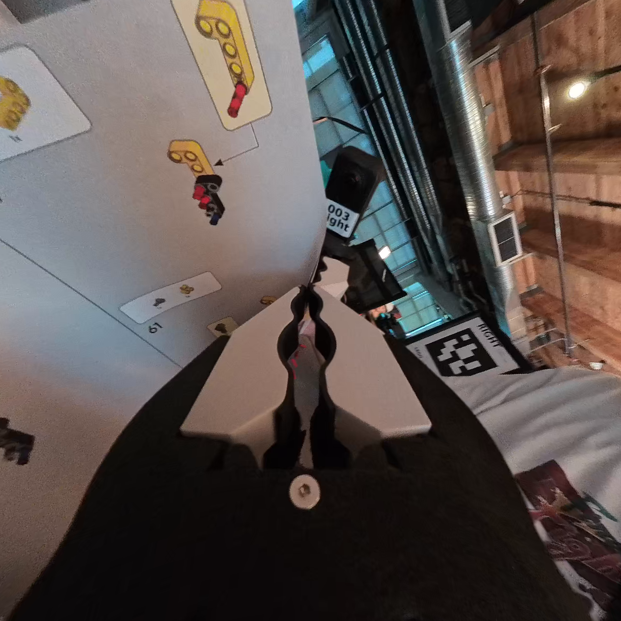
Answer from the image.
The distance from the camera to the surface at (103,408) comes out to 0.145 m.
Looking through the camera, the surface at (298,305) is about 0.119 m away.
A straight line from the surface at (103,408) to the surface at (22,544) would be 0.058 m long.
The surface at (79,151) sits 0.098 m from the camera.
